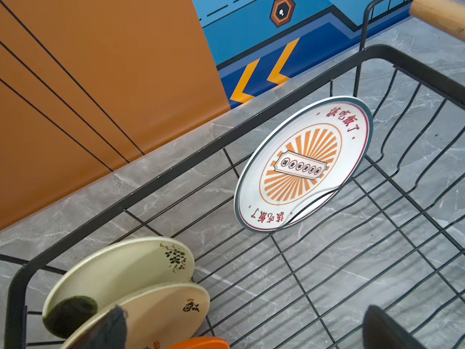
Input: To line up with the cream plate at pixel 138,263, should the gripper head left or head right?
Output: Left.
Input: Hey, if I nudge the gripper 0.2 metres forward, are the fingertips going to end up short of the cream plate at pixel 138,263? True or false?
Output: False.
